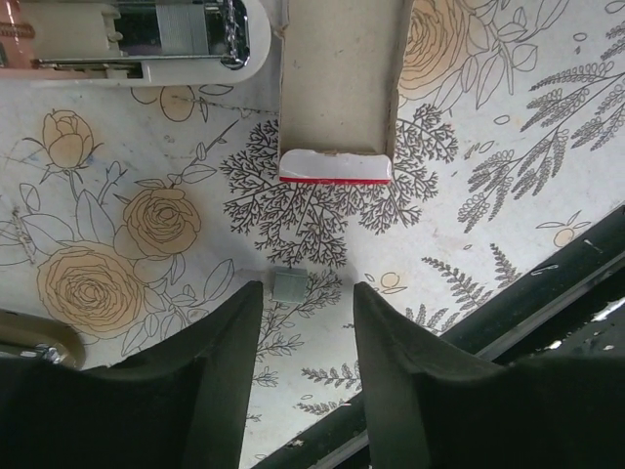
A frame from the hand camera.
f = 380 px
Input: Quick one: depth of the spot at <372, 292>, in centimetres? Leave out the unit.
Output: 12.7
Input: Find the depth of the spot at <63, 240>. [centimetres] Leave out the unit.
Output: 13.7
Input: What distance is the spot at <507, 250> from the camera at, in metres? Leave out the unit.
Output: 0.153
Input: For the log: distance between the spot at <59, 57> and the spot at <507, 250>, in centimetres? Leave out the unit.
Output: 16.3
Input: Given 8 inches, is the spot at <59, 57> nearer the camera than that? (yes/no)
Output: Yes.
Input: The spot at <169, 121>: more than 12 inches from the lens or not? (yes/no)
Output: No.
